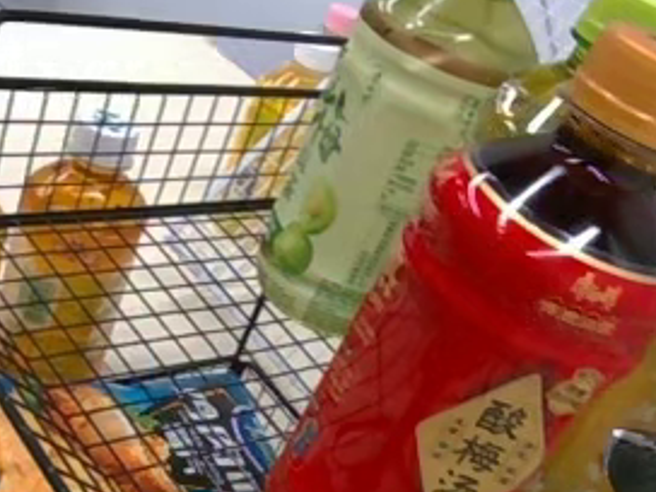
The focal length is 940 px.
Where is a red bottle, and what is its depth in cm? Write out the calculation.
Pixel: (531, 285)
Endpoints: (394, 266), (606, 382)
Span in pixels = √((606 − 394)² + (382 − 266)²) = 242 px
Physical span ≈ 5.1 cm
Depth = focal length × physical span ÷ span in pixels = 940 × 5.1 ÷ 242 = 19.8 cm
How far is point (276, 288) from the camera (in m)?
0.35
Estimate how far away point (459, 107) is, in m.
0.28
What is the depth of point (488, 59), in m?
0.28
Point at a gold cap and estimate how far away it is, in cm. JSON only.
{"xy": [637, 85], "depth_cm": 18.6}
